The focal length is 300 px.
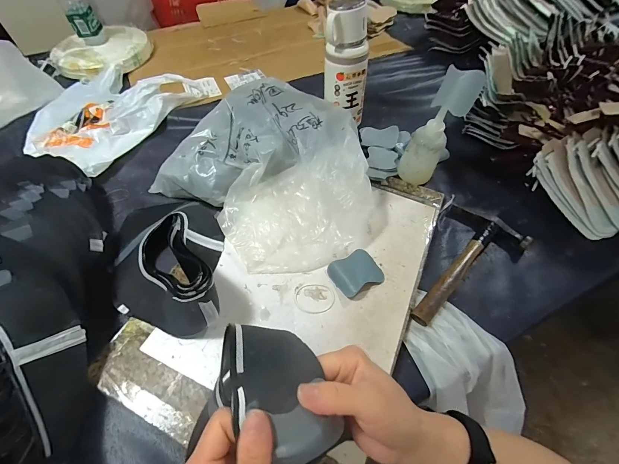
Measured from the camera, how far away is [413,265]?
444 mm

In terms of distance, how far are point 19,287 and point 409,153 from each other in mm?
557

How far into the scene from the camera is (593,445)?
0.909 metres

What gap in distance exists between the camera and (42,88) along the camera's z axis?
0.693 m

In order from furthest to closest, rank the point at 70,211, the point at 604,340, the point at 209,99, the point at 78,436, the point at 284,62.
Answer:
the point at 604,340 > the point at 284,62 > the point at 209,99 > the point at 70,211 > the point at 78,436

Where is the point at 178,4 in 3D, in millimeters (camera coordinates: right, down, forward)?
(-731, -1270, 1669)

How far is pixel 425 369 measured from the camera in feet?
1.225

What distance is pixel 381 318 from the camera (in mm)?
398

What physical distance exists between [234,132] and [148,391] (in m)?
0.412

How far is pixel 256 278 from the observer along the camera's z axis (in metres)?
0.428

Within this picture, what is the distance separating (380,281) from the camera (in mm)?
428

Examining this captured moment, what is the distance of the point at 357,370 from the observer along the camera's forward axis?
0.785 ft

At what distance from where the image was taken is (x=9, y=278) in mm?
312

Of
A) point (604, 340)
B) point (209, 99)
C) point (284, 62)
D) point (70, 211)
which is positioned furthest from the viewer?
point (604, 340)

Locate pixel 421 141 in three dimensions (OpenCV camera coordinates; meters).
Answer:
(0.188, -0.151, 0.500)

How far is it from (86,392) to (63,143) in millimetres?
463

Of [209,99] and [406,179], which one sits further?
[209,99]

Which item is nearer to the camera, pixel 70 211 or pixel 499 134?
pixel 70 211

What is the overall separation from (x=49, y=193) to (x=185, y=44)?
0.652m

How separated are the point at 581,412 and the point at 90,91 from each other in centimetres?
167.8

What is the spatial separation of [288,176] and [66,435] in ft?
1.396

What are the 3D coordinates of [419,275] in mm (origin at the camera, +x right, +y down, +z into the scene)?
(162, 63, 437)

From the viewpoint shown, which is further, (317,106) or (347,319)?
(317,106)
